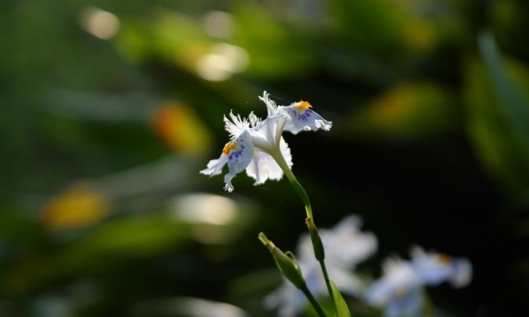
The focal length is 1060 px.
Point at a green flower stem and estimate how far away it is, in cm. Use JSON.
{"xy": [308, 219], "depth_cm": 39.7}
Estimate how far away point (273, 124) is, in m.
0.405
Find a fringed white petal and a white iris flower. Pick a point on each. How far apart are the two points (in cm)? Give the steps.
Fringed white petal: at (238, 158), depth ≈ 38.5 cm
White iris flower: at (264, 141), depth ≈ 40.4 cm
Offset in the image plane ≈ 1.1 cm
Depth offset = 40.4 − 38.5 = 1.9 cm
Total distance = √(offset in the image plane² + depth offset²) = √(1.1² + 1.9²) = 2.2 cm
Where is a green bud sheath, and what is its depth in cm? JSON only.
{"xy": [285, 263], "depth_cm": 40.1}
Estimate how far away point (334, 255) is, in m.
0.579
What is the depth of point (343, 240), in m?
0.587
